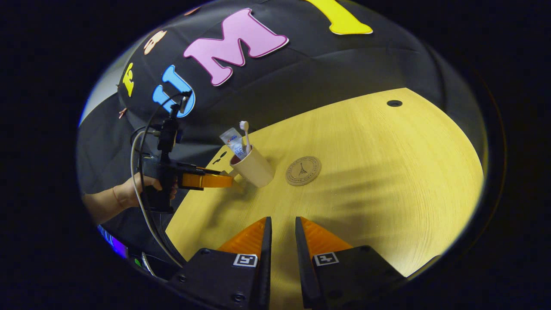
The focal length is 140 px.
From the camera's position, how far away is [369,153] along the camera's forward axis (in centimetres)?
23.9

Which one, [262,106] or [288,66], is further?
[262,106]

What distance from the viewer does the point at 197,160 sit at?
40.67 inches

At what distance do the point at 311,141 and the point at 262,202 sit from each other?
0.751ft

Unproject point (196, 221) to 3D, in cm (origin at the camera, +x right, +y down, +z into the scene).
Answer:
(-32.3, 28.2, 43.6)

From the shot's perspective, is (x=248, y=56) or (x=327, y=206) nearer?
(x=327, y=206)

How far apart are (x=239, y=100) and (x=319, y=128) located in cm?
37.7

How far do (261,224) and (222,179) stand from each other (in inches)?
7.44

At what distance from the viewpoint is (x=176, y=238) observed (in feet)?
1.485

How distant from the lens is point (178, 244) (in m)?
0.409

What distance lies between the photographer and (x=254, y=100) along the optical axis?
544 mm

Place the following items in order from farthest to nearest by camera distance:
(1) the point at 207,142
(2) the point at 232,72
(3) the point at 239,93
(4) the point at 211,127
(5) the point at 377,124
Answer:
1. (1) the point at 207,142
2. (4) the point at 211,127
3. (3) the point at 239,93
4. (2) the point at 232,72
5. (5) the point at 377,124

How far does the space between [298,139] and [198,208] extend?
1.674 feet

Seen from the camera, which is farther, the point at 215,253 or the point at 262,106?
the point at 262,106

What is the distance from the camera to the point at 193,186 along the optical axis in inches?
9.46

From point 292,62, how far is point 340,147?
1.220 ft

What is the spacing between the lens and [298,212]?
23.5 cm

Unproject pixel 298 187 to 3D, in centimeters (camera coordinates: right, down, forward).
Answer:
(4.6, 6.8, 28.6)

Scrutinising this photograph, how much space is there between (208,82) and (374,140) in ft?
2.112

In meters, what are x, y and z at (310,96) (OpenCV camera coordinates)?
(0.135, -0.284, 0.490)

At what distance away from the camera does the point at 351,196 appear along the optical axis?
200 millimetres

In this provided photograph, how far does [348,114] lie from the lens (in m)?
0.384

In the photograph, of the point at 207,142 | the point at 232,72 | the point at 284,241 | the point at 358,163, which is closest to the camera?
the point at 284,241
